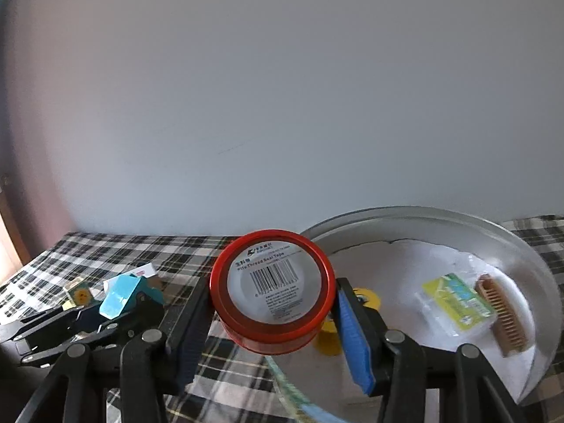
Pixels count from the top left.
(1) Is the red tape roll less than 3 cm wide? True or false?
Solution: False
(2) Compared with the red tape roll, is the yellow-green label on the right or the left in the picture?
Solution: Right
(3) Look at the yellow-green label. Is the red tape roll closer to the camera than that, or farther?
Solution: Closer
